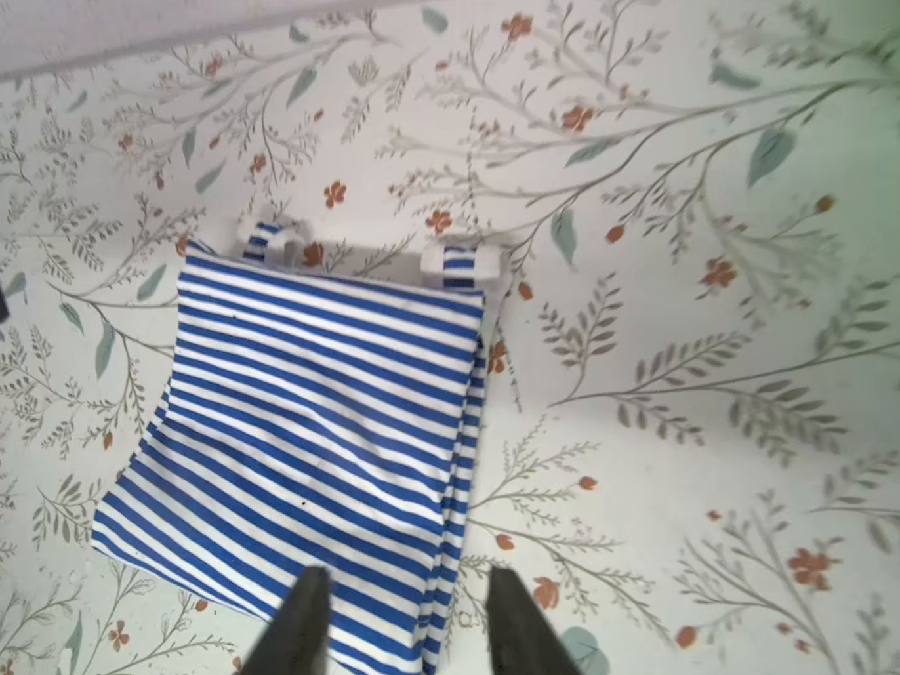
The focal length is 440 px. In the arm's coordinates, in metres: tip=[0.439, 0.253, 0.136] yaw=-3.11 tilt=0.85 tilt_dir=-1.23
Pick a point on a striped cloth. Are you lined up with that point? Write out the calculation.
Striped cloth: at (302, 460)
Going straight down, the gripper lands at: (490, 544)
Error right in the image ≈ -0.088 m
Error up in the image ≈ 0.036 m
Image right, in the arm's axes = (cos(yaw), sin(yaw)) = (cos(-3.11), sin(-3.11)) = (-1.000, -0.032)
Image up, in the arm's axes = (-sin(yaw), cos(yaw)) = (0.032, -1.000)
Move = error right · image right + error up · image up = -0.088 · (-1.000, -0.032) + 0.036 · (0.032, -1.000) = (0.089, -0.033) m
Target = tip + move = (0.439, 0.253) + (0.089, -0.033) = (0.528, 0.220) m
Length of the move = √(0.089² + (-0.033)²) = 0.095 m
Lined up (within 0.02 m)? 0.095 ≥ 0.02, so no
